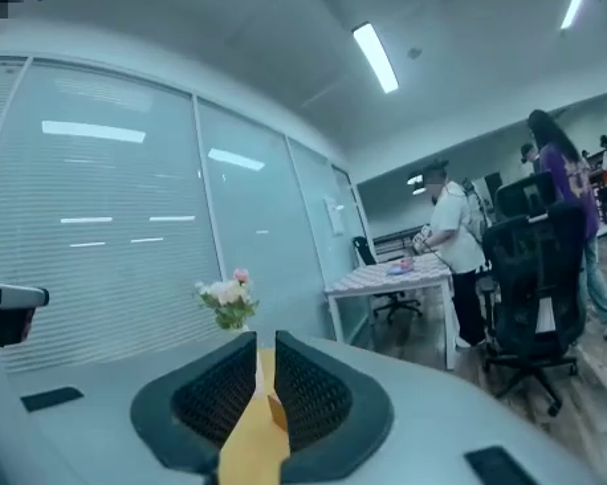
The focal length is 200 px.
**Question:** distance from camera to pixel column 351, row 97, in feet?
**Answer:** about 10.3 ft

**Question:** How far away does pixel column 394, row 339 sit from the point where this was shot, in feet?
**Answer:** about 6.6 ft

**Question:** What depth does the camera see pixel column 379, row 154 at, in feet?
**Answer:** about 11.7 ft

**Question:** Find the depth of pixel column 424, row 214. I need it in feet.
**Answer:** about 18.8 ft

